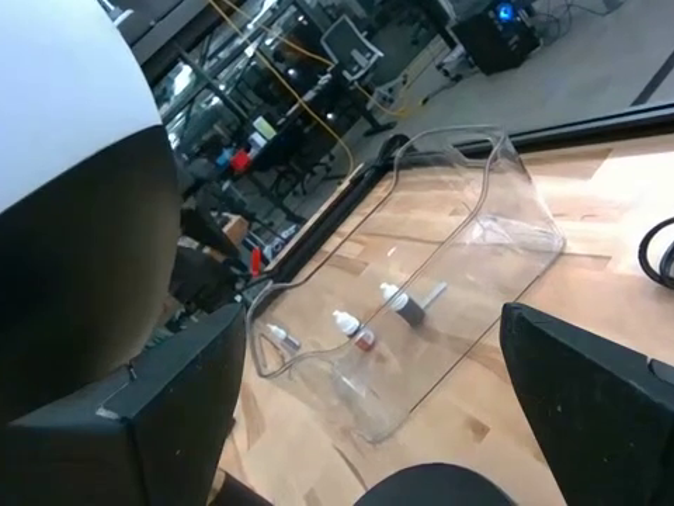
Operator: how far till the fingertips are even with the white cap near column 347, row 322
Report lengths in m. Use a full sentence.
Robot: The forward offset of the white cap near column 347, row 322 from the gripper's fingertips along the gripper's axis is 0.297 metres.
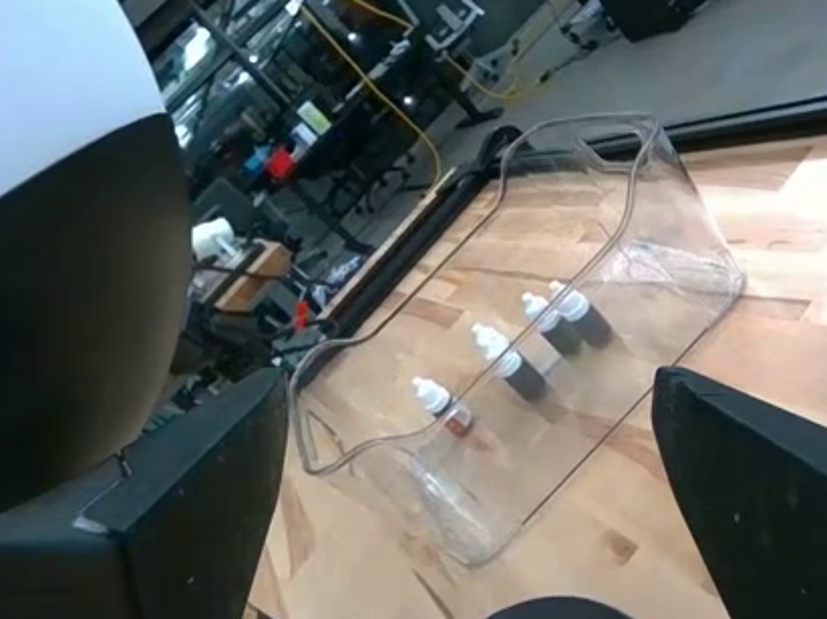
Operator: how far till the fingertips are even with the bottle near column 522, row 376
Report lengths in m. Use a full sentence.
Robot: The forward offset of the bottle near column 522, row 376 from the gripper's fingertips along the gripper's axis is 0.286 metres.
